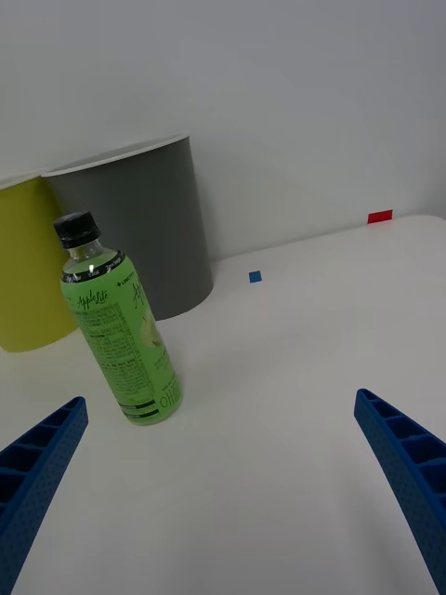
Q1. The green bottle — how long is it?
A1. From one end to the other, the green bottle is roughly 20.5 cm.

Q2. Need the closer of the gray bin and the green bottle to the camera.
A2. Looking at the gray bin and the green bottle, the camera sits closer to the green bottle.

Q3. What would you say the width of the green bottle is?
A3. For the green bottle, the width is 6.0 cm.

Q4. dist the green bottle located at 107,298 to the gray bin located at 152,205?
A4. Straight-line distance, the green bottle located at 107,298 to the gray bin located at 152,205: 19.5 cm.

